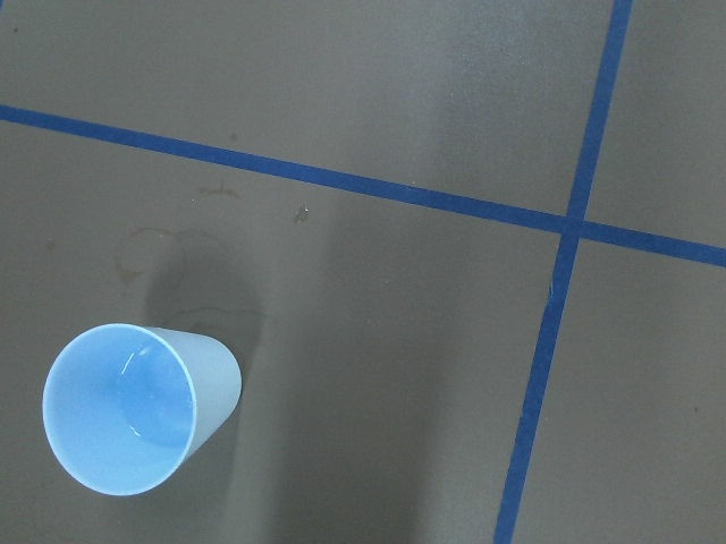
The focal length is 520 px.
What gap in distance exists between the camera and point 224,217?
1.053 feet

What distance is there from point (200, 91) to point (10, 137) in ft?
0.441

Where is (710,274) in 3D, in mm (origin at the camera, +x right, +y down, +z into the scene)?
(187, 3, 281)

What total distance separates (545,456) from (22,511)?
324 millimetres

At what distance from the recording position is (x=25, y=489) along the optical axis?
0.331 m

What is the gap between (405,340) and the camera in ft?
0.991

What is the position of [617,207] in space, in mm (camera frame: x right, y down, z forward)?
(141, -34, 289)

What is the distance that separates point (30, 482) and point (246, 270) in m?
0.196

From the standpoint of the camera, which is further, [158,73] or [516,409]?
[158,73]

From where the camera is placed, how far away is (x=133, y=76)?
0.334 metres

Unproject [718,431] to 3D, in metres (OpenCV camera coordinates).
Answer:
(0.189, 0.086, 0.278)

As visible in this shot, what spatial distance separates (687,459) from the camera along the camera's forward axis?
279 mm

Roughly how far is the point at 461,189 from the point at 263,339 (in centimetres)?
14.6

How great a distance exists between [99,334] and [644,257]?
11.21 inches

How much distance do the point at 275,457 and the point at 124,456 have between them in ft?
0.274

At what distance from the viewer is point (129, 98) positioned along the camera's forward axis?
0.334m

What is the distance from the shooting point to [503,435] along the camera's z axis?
29.2cm

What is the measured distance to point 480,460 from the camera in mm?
293

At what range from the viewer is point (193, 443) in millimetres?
238

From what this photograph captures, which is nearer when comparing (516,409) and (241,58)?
(516,409)
